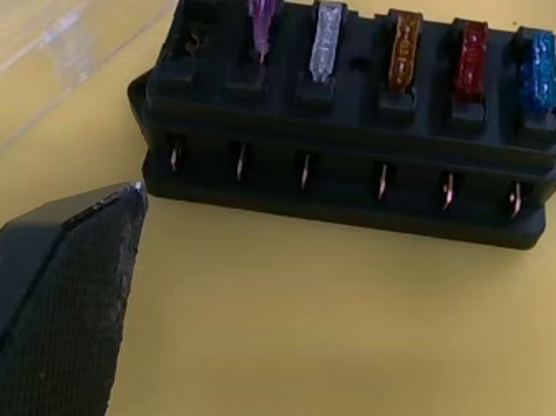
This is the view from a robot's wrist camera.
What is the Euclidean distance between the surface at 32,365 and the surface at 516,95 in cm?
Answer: 11.7
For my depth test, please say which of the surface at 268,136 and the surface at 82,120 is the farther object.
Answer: surface at 82,120
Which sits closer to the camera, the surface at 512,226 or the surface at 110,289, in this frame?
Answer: surface at 110,289
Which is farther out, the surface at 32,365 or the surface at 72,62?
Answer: surface at 72,62
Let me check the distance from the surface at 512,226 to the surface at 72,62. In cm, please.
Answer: 12.3
